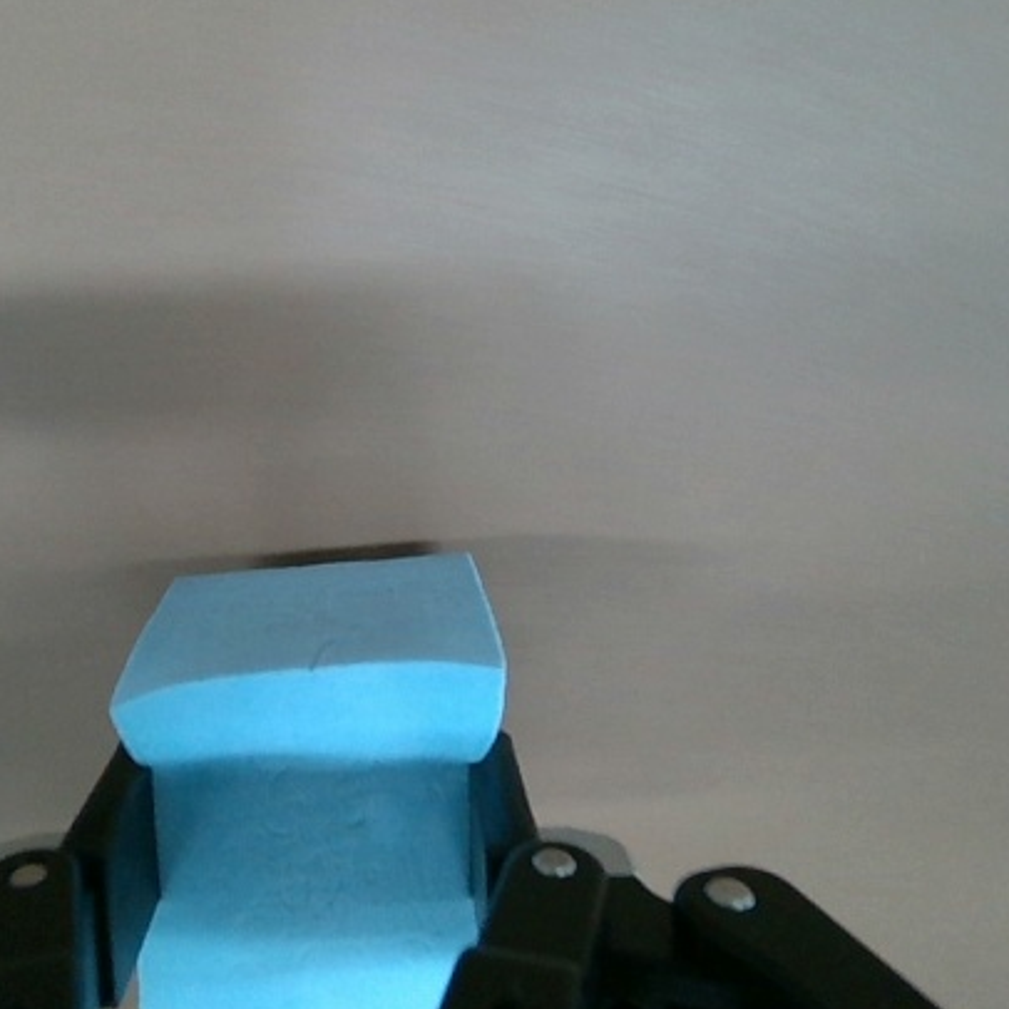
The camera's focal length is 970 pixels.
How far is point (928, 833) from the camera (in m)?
0.229
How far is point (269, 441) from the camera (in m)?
0.211
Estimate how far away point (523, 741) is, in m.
0.224
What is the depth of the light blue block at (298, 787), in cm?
13.8
